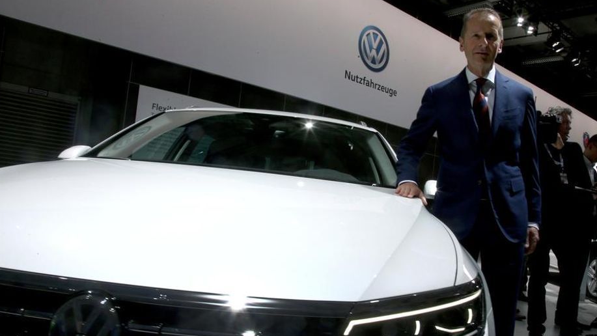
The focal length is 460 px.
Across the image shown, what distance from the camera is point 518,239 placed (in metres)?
1.67

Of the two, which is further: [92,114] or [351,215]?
[92,114]

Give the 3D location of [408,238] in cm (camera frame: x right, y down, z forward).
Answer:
(25, 16, 104)

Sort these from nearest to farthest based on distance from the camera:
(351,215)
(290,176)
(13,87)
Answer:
1. (351,215)
2. (290,176)
3. (13,87)

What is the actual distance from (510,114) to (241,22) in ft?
12.7

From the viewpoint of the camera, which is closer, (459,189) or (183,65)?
(459,189)

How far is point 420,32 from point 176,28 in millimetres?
4169

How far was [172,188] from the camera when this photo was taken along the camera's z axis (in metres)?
1.15

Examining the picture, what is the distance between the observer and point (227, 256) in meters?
0.81

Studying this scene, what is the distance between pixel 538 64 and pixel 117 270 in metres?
14.2

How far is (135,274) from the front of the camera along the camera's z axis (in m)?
0.76

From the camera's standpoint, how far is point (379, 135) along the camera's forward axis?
211 cm

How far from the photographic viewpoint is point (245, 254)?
0.82 meters

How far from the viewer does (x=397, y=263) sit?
2.96ft

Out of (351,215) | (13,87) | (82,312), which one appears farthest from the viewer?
(13,87)

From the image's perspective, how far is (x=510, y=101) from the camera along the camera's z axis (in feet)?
5.50

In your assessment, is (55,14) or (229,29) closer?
(55,14)

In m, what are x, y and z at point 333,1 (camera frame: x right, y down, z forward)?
(0.45, -2.13, 5.95)

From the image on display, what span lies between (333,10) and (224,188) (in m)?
5.23

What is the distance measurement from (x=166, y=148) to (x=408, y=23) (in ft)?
19.0

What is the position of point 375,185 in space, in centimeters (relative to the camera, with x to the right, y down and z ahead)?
(29, 6, 172)

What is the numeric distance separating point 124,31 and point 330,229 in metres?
3.92

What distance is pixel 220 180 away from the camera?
1.31 metres
